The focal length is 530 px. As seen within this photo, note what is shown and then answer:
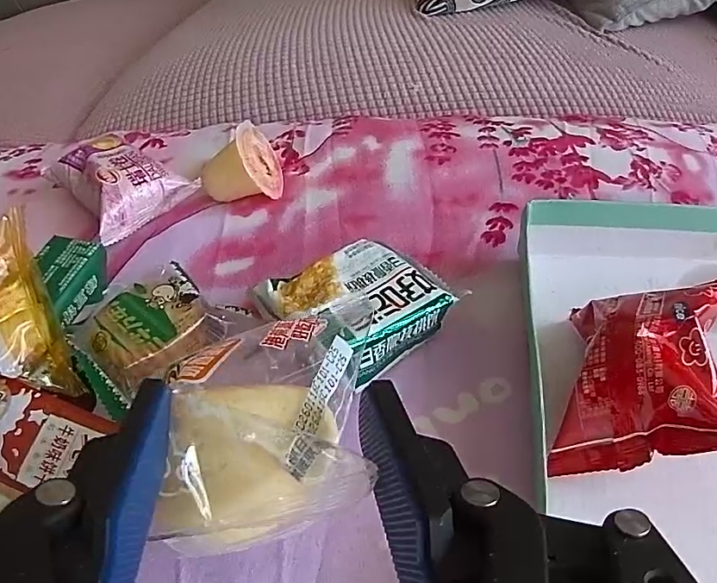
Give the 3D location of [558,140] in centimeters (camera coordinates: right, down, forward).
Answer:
(12.8, -9.1, 30.8)

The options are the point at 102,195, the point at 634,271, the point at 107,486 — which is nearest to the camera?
the point at 107,486

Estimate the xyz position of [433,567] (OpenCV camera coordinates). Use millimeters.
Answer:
(13, 41, 72)

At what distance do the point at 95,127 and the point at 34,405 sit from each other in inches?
13.86

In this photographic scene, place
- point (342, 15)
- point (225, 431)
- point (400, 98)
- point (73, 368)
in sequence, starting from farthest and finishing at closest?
point (342, 15) > point (400, 98) > point (73, 368) > point (225, 431)

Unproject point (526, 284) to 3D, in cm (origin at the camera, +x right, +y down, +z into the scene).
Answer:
(6.9, -0.2, 21.1)

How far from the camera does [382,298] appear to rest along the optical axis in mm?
207

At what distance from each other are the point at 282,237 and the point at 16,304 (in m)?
0.140

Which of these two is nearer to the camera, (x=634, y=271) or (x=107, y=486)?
(x=107, y=486)

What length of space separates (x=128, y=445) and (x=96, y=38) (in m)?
0.706

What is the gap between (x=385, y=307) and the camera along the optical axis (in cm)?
20.4

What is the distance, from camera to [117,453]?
0.084 metres

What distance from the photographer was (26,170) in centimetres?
34.1

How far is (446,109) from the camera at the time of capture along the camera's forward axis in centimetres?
36.7

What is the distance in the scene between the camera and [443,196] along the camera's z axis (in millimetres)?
283

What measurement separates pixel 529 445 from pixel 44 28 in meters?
0.863

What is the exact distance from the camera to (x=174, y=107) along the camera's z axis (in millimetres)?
414

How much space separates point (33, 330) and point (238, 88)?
0.983 ft

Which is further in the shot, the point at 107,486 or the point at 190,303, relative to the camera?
the point at 190,303

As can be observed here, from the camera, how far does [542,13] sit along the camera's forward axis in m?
0.429

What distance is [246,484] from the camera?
0.107 m

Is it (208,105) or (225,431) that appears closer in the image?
(225,431)

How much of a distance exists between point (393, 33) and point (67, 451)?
1.332 feet
